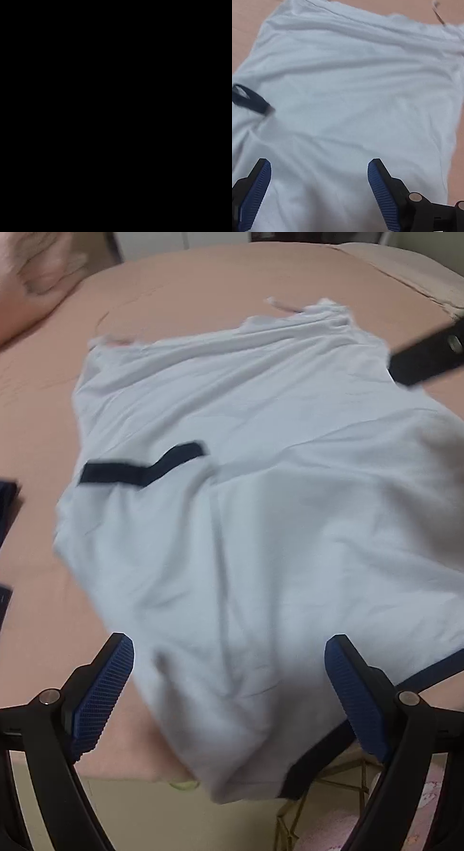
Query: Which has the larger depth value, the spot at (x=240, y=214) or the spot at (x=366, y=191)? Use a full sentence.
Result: When the spot at (x=240, y=214) and the spot at (x=366, y=191) are compared by camera distance, the farther is the spot at (x=366, y=191).
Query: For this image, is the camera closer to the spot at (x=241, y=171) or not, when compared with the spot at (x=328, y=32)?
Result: yes
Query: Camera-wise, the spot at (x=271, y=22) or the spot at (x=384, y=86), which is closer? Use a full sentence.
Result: Of the spot at (x=271, y=22) and the spot at (x=384, y=86), the one in front from the camera's view is the spot at (x=384, y=86).
